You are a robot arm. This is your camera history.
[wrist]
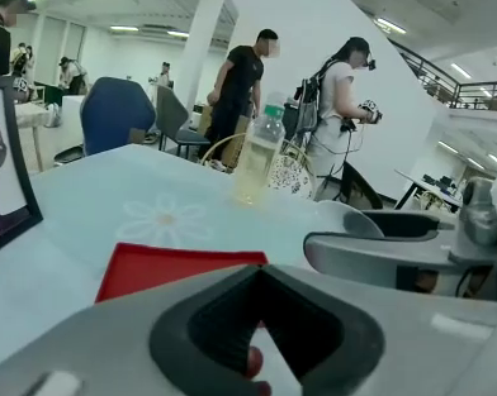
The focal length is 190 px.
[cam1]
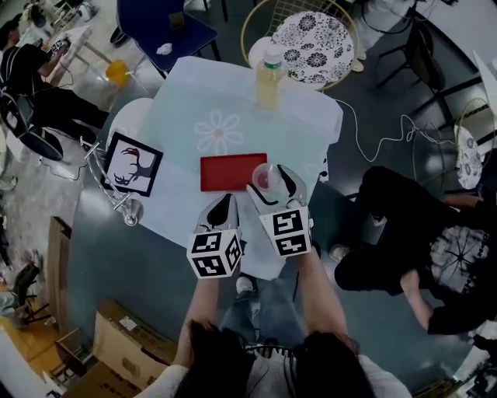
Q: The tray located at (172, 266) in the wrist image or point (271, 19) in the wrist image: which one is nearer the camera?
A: The tray located at (172, 266) in the wrist image
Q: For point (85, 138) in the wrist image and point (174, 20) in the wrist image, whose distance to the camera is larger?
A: Point (174, 20) in the wrist image
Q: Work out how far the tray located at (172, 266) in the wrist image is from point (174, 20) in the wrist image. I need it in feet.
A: 17.3 ft
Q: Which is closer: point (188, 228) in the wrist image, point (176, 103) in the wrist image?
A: Point (188, 228) in the wrist image
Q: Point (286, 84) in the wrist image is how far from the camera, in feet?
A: 8.4 ft
